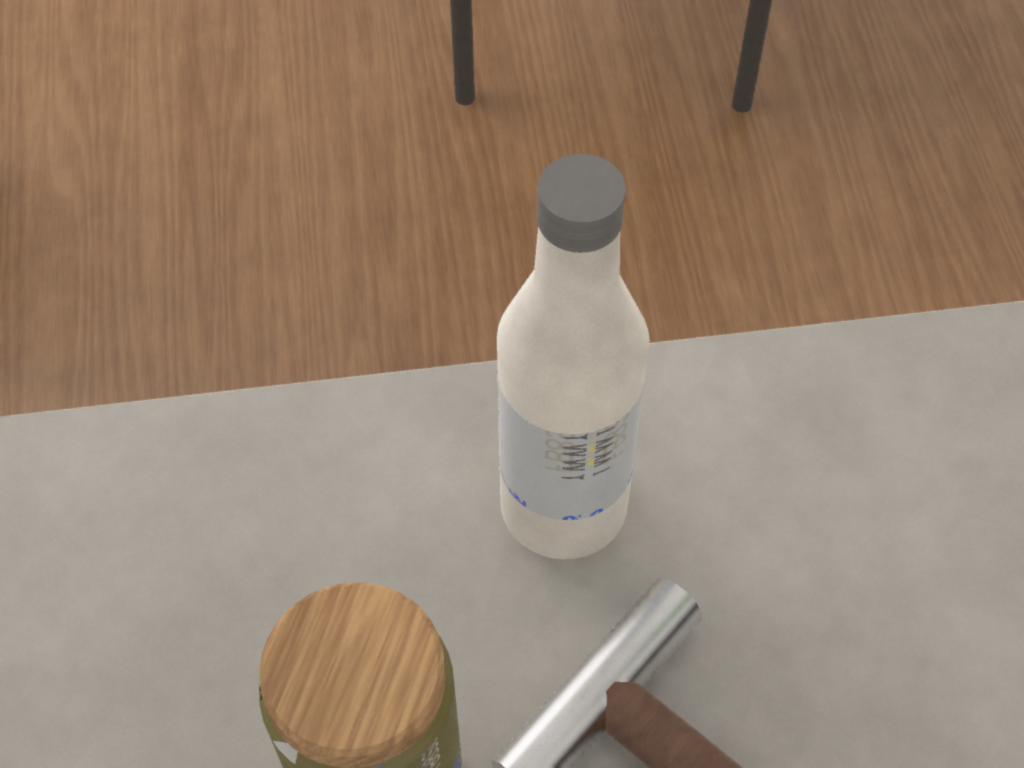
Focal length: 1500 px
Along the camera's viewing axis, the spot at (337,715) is 50.3 centimeters out.
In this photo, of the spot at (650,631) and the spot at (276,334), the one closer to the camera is the spot at (650,631).
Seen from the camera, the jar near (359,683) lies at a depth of 50.9 centimeters.
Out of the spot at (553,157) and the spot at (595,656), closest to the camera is the spot at (595,656).
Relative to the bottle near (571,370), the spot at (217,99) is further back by 150.3 centimeters.
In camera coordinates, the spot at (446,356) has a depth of 184.3 centimeters.
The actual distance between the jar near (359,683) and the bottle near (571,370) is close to 14.2 centimeters.
